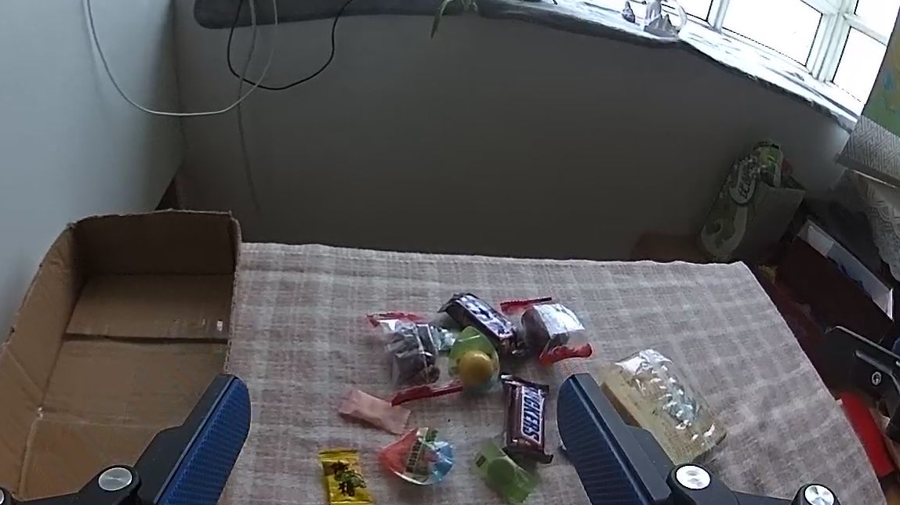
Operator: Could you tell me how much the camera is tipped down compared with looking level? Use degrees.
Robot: 38
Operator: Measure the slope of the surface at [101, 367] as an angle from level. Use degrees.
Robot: 1
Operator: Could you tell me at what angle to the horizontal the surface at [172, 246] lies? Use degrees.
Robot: 80
